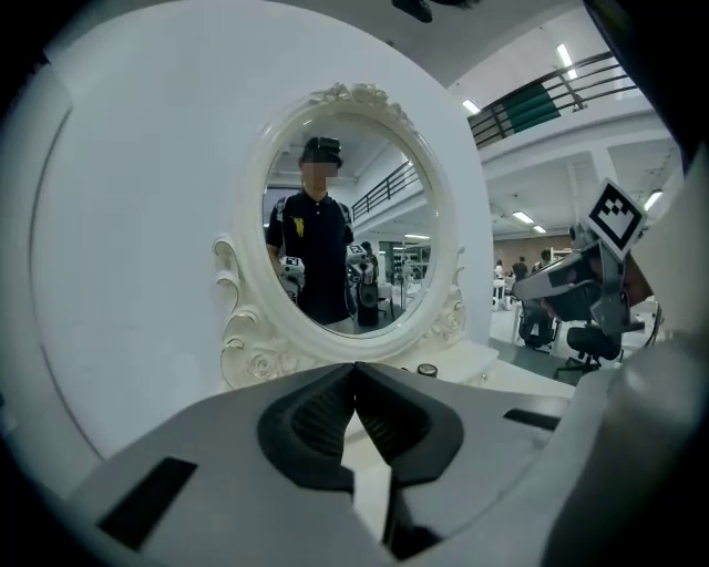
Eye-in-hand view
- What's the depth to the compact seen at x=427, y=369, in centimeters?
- The camera is 35.7 centimeters from the compact seen at x=427, y=369.
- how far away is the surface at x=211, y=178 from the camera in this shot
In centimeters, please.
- 22.6 centimeters.
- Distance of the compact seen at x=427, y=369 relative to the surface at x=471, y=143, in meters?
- It comes to 0.977 meters.
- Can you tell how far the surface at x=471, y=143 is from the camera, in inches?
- Roughly 22.0 inches.
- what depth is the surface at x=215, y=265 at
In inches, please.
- Close to 9.4 inches.
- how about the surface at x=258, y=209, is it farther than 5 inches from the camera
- Yes
